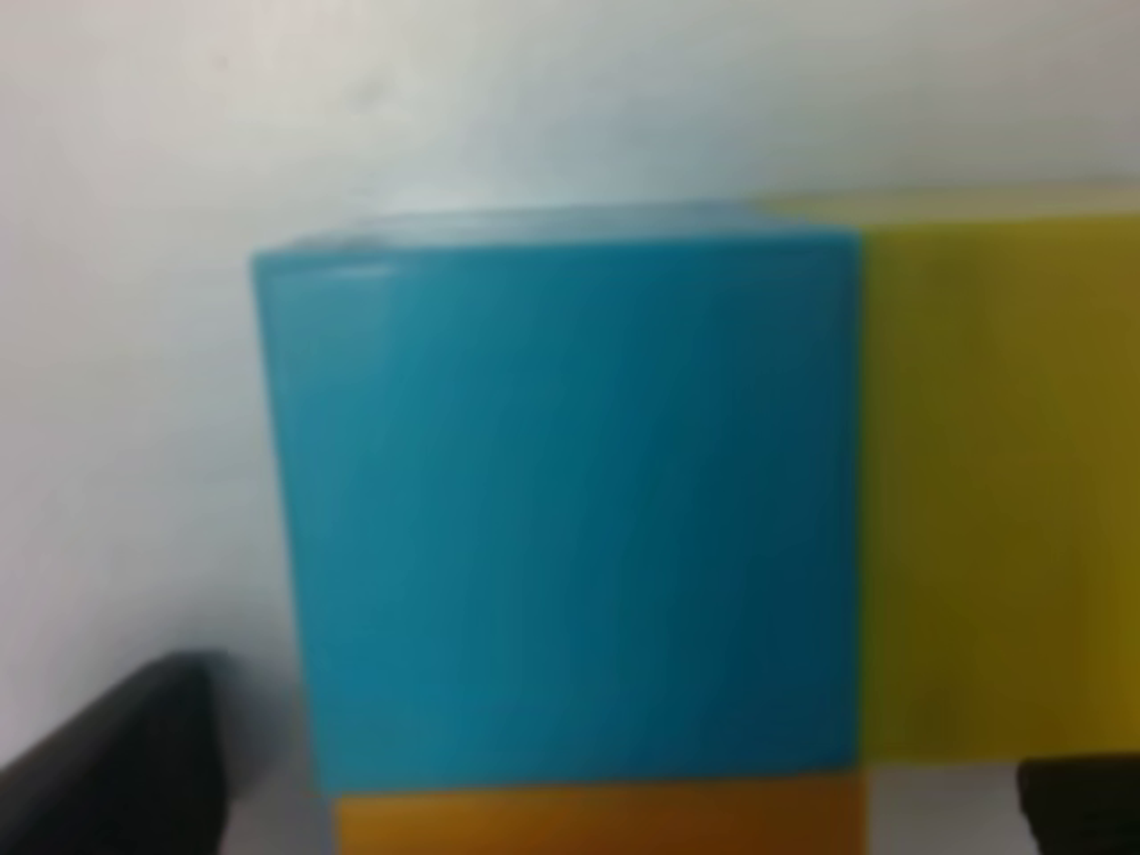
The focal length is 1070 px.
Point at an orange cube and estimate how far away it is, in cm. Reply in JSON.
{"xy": [597, 823], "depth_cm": 7.9}
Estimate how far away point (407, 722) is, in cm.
7.4
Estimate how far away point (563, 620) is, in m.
0.07
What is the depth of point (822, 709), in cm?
7.6
